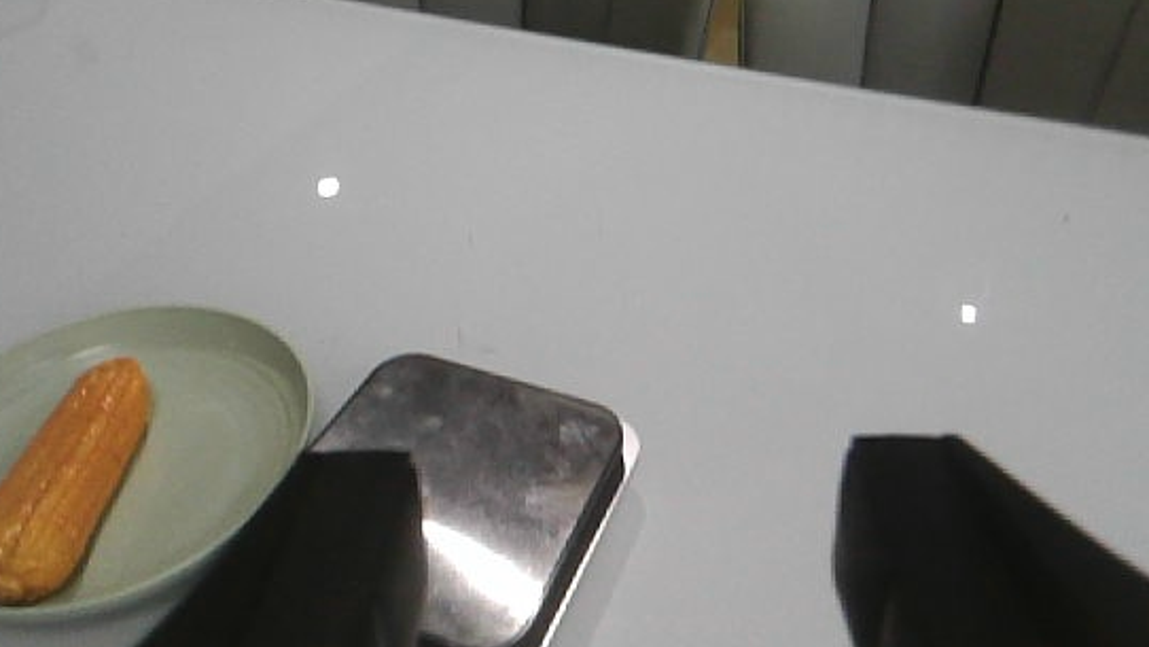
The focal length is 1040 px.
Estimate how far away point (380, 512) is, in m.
0.104
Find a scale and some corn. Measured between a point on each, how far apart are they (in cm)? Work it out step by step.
Scale: at (463, 522), depth ≈ 45.6 cm
Corn: at (60, 480), depth ≈ 46.6 cm
Offset in the image plane ≈ 18.0 cm
Depth offset = 46.6 − 45.6 = 1.0 cm
Total distance = √(offset in the image plane² + depth offset²) = √(18.0² + 1.0²) = 18.0 cm
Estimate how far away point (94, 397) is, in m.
0.507
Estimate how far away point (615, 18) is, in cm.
117.3
